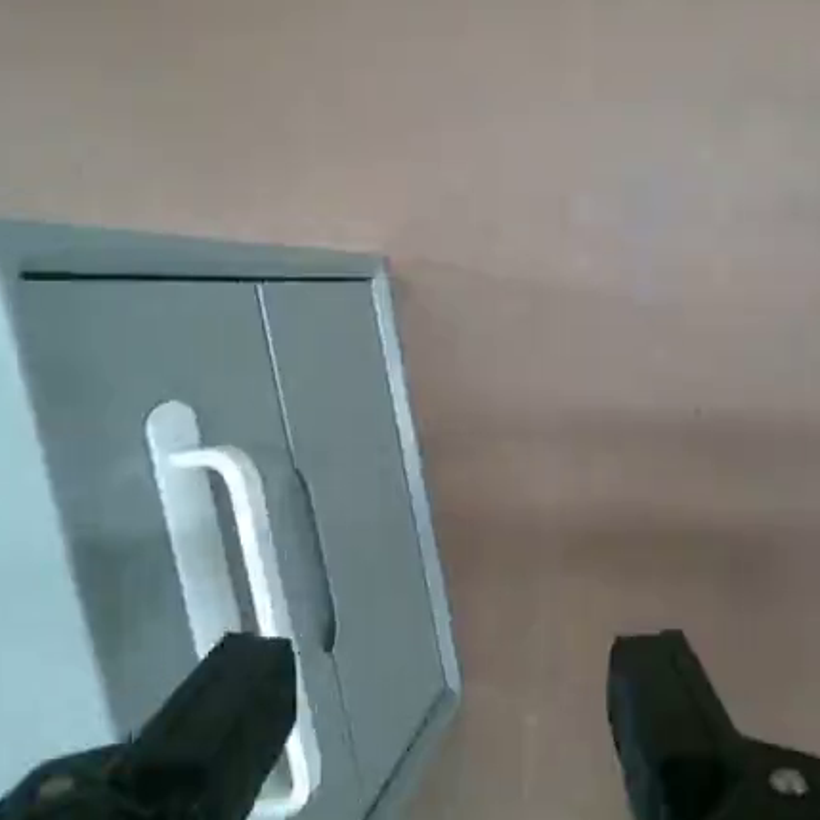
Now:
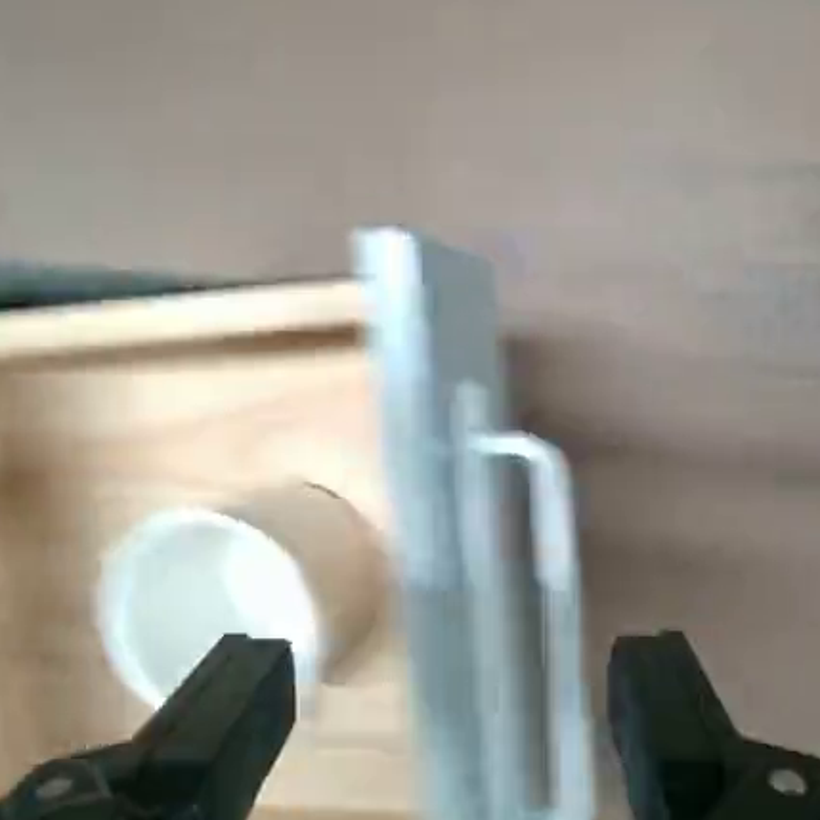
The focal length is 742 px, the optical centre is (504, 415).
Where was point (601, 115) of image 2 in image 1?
[758, 45]
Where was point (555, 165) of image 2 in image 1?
[709, 104]
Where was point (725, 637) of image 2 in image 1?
out of view
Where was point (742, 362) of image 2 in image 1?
out of view
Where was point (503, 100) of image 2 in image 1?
[649, 39]
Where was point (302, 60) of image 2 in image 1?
[428, 19]
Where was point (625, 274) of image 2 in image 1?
[793, 214]
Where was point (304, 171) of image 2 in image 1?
[436, 136]
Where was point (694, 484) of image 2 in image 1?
out of view
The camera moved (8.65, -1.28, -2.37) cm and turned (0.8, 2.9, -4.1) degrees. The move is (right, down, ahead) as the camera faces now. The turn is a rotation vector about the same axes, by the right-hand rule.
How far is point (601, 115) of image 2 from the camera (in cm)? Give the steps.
In image 1: (758, 45)
Lens distortion: small
With the camera's turn undone = (758, 45) rotated by (-0.8, -2.9, 4.1) degrees = (740, 81)
Shift in x = 740 − 601 = 139 px
Pixels from centre = 740 − 504 = 236 px
Depth = (focal length × move right − pixels from centre × move ahead) / shift = (742 × 8.65 − 236 × (-2.37)) / 139 = (6418.3 − (-559.32)) / 139 = 6977.62 / 139 = 50.2 cm
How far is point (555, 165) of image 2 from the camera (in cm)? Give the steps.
In image 1: (709, 104)
Lens distortion: small
With the camera's turn undone = (709, 104) rotated by (-0.8, -2.9, 4.1) degrees = (689, 134)
Shift in x = 689 − 555 = 134 px
Pixels from centre = 689 − 504 = 185 px
Depth = (focal length × move right − pixels from centre × move ahead) / shift = (742 × 8.65 − 185 × (-2.37)) / 134 = (6418.3 − (-438.45)) / 134 = 6856.75 / 134 = 51.2 cm
